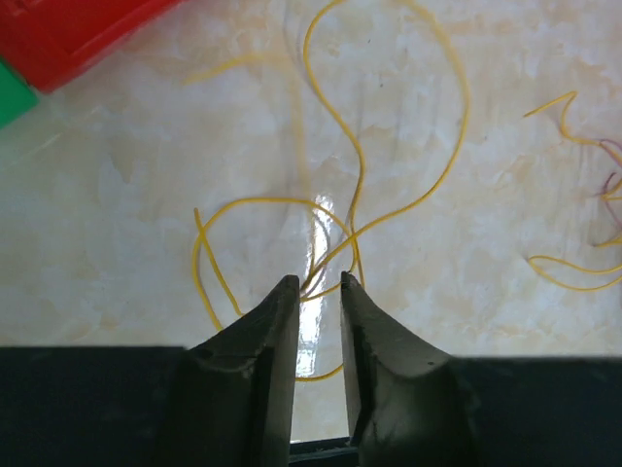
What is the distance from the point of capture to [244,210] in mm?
190

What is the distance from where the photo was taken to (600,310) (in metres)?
0.304

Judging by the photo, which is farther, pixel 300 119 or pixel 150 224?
pixel 300 119

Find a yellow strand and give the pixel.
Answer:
(358, 193)

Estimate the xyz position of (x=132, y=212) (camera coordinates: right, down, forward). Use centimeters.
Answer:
(-8.3, -1.0, 17.1)

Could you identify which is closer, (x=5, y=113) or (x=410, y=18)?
(x=5, y=113)

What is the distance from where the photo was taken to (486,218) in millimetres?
249

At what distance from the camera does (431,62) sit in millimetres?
221

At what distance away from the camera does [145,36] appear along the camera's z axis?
16.6 cm

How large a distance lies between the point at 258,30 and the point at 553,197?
229 mm

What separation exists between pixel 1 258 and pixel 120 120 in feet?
0.246

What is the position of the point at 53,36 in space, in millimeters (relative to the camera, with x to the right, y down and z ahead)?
(-84, -63, 120)

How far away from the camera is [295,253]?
20.2 cm

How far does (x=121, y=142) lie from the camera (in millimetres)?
167

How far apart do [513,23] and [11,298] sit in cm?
31.3

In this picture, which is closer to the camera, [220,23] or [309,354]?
[220,23]

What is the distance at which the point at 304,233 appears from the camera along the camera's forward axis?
0.203 metres

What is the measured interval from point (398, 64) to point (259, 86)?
0.083m
